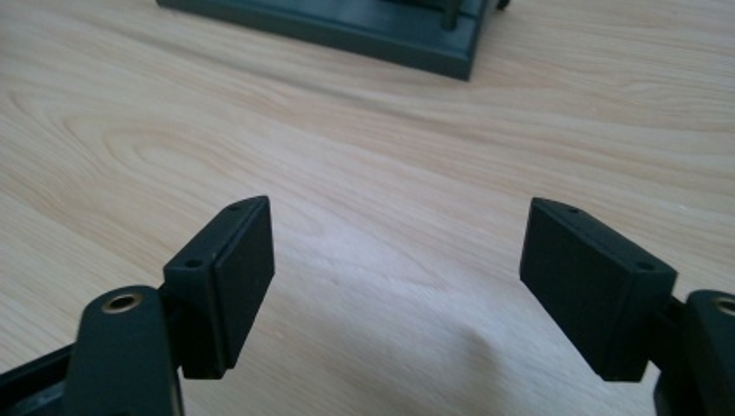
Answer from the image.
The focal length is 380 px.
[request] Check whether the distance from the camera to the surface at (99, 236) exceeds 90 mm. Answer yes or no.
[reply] Yes.
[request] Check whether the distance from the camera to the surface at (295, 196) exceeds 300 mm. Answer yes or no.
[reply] No.
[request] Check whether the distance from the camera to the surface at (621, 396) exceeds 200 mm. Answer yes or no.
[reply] No.
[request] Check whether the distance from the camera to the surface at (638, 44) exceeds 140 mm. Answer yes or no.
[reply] Yes.
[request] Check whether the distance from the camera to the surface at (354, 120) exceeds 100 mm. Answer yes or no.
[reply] Yes.
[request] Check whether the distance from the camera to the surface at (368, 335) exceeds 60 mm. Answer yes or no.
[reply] Yes.
